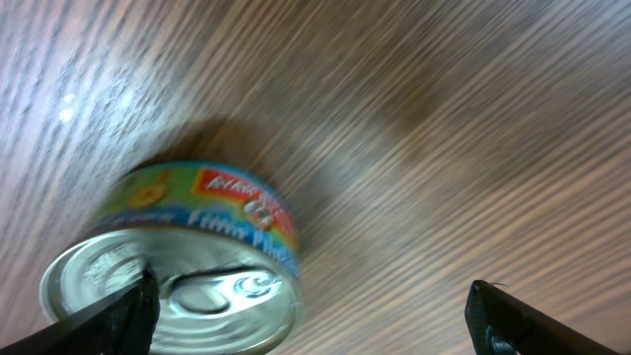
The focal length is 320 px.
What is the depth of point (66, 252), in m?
0.086
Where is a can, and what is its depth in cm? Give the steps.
Pixel: (191, 217)
Opposite edges: (57, 257), (296, 257)
Span in pixels = 296 − 57 = 239 px
True span ≈ 6.7 cm
Depth = focal length × true span / span in pixels = 320 × 6.7 / 239 = 9.0 cm
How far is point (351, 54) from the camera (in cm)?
9.1
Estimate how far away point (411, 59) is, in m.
0.092
